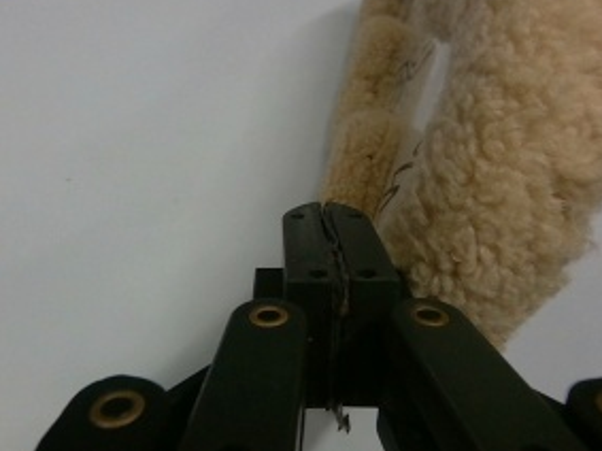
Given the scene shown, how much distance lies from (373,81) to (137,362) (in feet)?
0.466

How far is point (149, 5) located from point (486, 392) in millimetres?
350

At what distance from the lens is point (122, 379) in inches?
2.41

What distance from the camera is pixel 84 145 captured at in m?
0.230

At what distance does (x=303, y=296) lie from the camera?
8.1cm

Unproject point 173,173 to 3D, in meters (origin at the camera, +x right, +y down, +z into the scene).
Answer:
(-0.062, -0.025, 0.222)

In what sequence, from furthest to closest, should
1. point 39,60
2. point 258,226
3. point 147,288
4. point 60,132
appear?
point 39,60 > point 60,132 > point 258,226 > point 147,288

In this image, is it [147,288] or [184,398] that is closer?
[184,398]

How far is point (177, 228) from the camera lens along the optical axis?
0.200 meters

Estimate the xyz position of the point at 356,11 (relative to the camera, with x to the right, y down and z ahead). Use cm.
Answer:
(4.0, -15.5, 33.8)

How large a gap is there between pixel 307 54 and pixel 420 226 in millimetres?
226

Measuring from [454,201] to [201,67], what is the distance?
226mm

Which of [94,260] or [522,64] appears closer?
[522,64]

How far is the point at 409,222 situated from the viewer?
0.350 ft

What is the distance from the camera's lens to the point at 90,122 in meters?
0.241

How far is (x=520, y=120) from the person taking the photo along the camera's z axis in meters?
0.093

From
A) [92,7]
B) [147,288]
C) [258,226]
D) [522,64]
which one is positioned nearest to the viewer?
[522,64]

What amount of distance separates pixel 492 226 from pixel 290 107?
18.5 centimetres

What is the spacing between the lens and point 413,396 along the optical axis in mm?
66

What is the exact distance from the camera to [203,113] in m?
0.252

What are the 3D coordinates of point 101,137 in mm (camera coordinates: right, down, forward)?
(-104, -46, 235)

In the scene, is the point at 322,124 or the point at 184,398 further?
the point at 322,124
